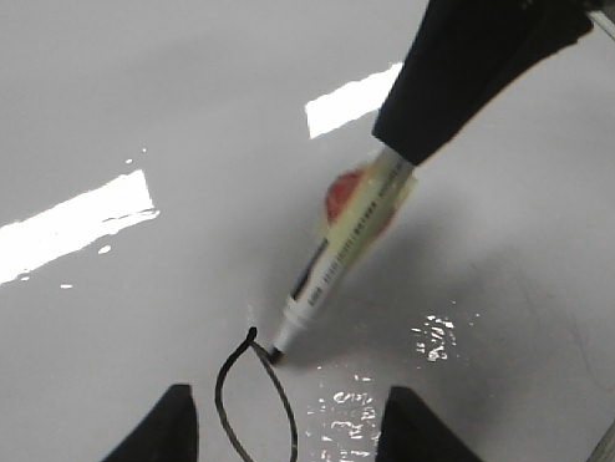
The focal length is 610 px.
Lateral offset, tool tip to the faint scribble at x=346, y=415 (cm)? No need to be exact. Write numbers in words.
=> Right by three centimetres
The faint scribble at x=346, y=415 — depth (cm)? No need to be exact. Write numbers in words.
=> Twenty-seven centimetres
